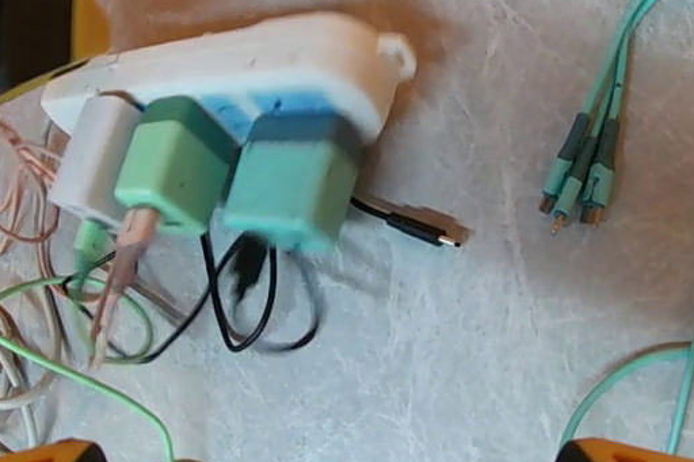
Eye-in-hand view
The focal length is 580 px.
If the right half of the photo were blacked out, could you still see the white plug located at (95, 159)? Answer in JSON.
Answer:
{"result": "yes"}
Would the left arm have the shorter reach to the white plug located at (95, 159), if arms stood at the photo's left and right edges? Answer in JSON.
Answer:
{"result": "yes"}
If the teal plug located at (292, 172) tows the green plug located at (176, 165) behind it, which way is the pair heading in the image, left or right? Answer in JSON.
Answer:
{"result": "right"}
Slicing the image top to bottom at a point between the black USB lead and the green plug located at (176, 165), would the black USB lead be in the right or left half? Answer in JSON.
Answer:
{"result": "right"}
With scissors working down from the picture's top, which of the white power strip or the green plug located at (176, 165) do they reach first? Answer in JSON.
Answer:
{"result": "the white power strip"}
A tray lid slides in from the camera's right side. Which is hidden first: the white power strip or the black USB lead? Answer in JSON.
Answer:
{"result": "the black USB lead"}
